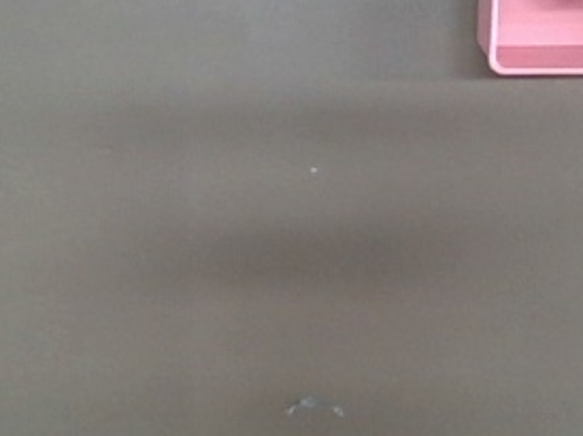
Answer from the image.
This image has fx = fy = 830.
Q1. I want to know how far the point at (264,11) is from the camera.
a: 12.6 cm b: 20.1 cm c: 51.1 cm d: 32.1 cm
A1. c

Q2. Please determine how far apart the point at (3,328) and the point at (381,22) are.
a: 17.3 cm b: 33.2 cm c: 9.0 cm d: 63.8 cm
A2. b

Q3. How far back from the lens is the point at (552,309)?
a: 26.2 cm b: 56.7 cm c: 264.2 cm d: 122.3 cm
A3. b

